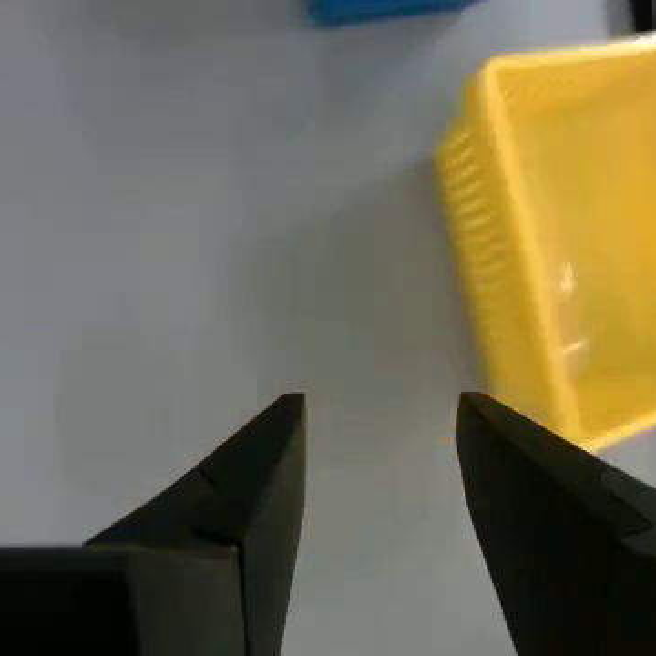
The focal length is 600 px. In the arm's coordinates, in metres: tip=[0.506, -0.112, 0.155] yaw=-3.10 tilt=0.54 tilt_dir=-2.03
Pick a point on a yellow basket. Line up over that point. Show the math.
Yellow basket: pixel (604, 266)
Going straight down, the gripper lands at: (265, 405)
Offset right in the picture ~ 0.172 m
Offset up in the picture ~ 0.071 m
Picture right, in the arm's axes = (cos(yaw), sin(yaw)) = (cos(-3.10), sin(-3.10)) = (-0.999, -0.042)
Picture up, in the arm's axes = (-sin(yaw), cos(yaw)) = (0.042, -0.999)
Move = offset right * picture right + offset up * picture up = 0.172 * (-0.999, -0.042) + 0.071 * (0.042, -0.999) = (-0.169, -0.078) m
Goal = tip + move = (0.506, -0.112) + (-0.169, -0.078) = (0.337, -0.190) m
Length of the move = sqrt((-0.169)**2 + (-0.078)**2) = 0.186 m
Lined up before the move (within 0.02 m)? 0.186 >= 0.02, so no
